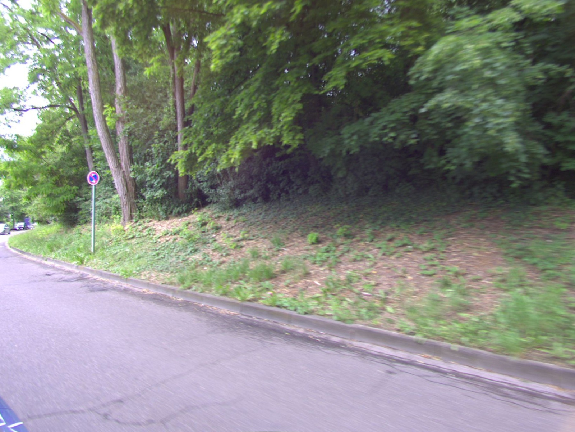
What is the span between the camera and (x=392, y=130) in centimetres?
555

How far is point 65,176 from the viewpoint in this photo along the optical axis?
20.7 m

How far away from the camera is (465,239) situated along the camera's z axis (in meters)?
6.11

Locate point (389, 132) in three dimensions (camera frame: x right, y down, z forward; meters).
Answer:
(1.70, -1.36, 6.11)

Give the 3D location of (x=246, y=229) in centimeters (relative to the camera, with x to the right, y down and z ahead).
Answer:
(-107, 34, 937)

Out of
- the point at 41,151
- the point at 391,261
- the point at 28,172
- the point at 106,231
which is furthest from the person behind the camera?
the point at 41,151

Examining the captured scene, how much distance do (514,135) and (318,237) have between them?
405 centimetres

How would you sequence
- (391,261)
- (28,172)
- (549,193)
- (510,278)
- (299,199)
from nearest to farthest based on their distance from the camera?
1. (510,278)
2. (391,261)
3. (549,193)
4. (299,199)
5. (28,172)

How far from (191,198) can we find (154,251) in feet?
13.5

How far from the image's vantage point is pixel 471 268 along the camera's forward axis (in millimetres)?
5251

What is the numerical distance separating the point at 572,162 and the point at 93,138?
16712 millimetres

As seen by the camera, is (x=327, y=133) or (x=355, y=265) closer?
(x=355, y=265)

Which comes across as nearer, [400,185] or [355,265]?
[355,265]

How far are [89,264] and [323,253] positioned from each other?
7.28 m

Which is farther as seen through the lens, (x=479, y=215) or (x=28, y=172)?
(x=28, y=172)

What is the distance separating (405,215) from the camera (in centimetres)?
761

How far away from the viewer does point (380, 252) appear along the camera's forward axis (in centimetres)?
644

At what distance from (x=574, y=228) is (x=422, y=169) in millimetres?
3386

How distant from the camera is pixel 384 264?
19.7 ft

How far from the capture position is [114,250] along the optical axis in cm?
1076

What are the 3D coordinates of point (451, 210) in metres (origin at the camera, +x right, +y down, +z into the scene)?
(3.27, -0.11, 7.35)

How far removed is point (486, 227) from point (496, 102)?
8.75ft

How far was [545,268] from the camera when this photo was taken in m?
4.87
